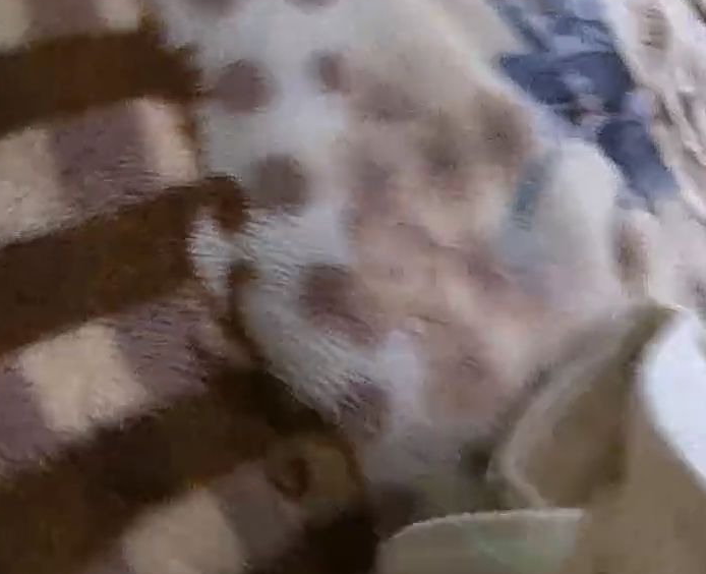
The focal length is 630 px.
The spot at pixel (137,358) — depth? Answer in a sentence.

The spot at pixel (137,358) is at a depth of 10.3 cm.

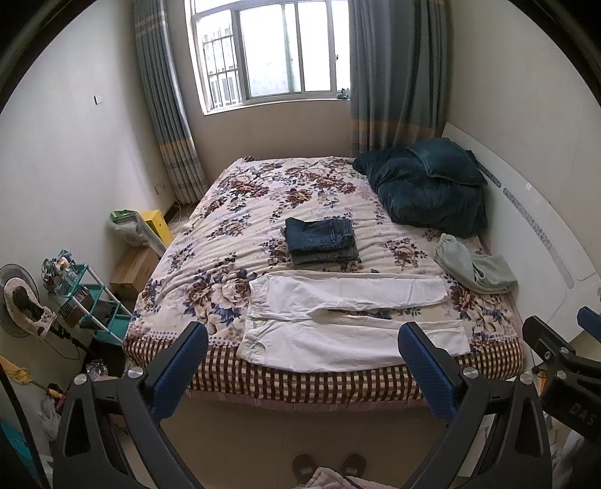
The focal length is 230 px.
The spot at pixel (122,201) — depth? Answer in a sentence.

The spot at pixel (122,201) is at a depth of 154.5 cm.

